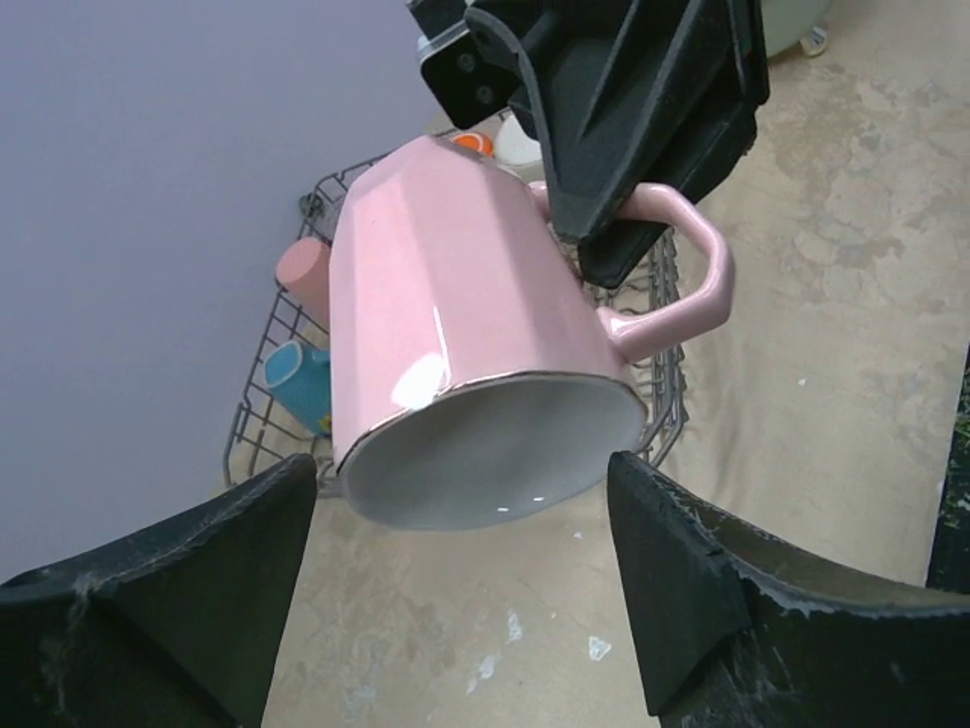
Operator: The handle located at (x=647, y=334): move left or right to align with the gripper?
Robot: left
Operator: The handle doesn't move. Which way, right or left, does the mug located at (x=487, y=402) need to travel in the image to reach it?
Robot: right
